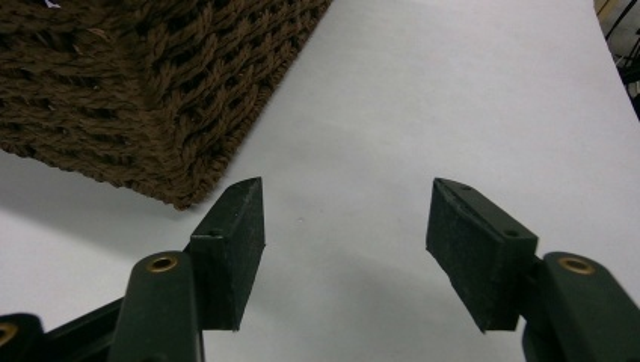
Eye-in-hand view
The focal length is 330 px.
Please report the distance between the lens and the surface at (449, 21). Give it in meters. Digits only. 0.262
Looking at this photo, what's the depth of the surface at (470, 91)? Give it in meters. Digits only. 0.207
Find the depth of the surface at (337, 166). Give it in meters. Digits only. 0.162
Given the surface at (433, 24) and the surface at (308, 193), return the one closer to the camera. surface at (308, 193)
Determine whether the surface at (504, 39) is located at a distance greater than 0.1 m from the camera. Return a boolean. true
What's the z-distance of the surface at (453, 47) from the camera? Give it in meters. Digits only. 0.238
